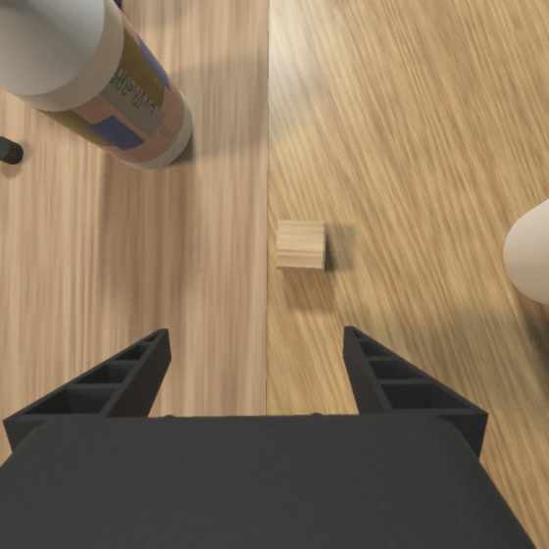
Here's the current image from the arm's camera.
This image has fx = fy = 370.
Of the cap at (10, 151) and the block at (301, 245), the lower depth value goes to the block.
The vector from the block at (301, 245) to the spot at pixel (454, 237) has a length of 3.9 inches.
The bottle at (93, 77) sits 6.4 inches from the camera.
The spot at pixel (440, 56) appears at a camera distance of 9.5 inches.
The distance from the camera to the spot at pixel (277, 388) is 9.8 inches.
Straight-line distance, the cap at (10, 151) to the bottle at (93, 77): 5.9 inches.
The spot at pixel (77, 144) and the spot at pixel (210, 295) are 5.8 inches apart.
